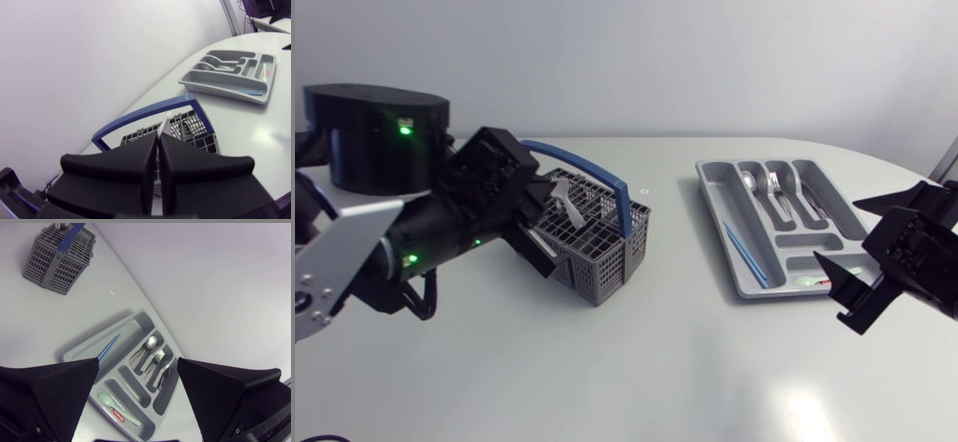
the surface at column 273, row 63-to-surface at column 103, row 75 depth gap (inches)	12
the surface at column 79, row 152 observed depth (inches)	26
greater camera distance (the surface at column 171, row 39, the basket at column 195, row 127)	surface at column 171, row 39
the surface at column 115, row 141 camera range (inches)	23
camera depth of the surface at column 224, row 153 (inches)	11
